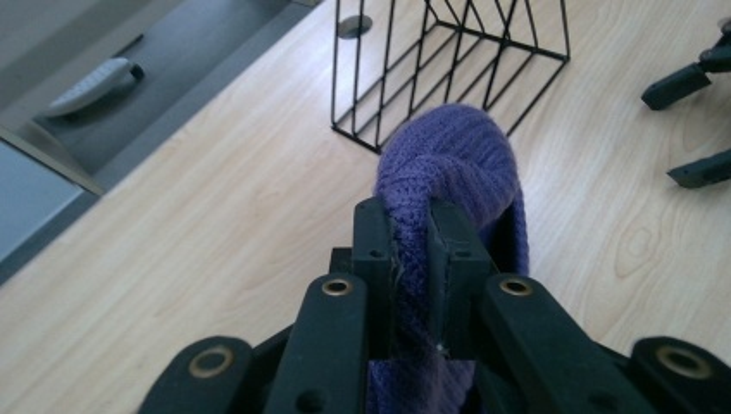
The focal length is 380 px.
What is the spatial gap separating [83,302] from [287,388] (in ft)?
1.363

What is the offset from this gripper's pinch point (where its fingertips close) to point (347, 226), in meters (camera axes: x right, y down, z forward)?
(-0.026, 0.010, 0.220)

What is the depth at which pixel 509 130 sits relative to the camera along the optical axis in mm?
340

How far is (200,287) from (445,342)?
0.308 m

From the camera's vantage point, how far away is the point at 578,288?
0.262 meters

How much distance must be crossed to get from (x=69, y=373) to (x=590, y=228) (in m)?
0.451

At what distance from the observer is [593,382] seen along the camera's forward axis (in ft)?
0.159

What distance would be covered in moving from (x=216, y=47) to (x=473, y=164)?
1738 millimetres

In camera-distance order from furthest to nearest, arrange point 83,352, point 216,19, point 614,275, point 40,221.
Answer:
point 216,19
point 40,221
point 83,352
point 614,275

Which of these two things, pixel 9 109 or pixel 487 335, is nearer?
pixel 487 335

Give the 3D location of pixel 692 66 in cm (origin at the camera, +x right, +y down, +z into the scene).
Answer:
(25.1, -10.8, 28.6)

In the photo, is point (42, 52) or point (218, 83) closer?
point (42, 52)

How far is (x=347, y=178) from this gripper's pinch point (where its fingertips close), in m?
0.250

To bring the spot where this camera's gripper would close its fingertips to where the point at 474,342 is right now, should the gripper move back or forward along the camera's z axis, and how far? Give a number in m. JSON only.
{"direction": "back", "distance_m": 0.034}

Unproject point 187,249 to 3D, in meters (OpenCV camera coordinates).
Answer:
(-0.174, 0.041, 0.363)

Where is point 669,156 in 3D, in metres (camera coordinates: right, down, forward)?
(0.242, -0.041, 0.295)

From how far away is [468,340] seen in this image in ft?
0.268

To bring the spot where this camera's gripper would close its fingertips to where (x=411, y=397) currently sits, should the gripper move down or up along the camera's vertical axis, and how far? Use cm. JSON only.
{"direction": "down", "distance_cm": 4.1}

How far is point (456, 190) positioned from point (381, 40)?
38.4cm

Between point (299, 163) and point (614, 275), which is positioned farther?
point (299, 163)

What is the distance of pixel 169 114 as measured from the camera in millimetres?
1440

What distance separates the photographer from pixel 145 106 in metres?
1.502

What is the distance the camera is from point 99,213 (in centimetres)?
41.8

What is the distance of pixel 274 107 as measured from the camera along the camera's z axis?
43.5 cm

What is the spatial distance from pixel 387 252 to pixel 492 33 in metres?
0.412

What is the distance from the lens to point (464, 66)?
1.300ft

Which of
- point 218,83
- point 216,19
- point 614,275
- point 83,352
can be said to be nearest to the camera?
point 614,275
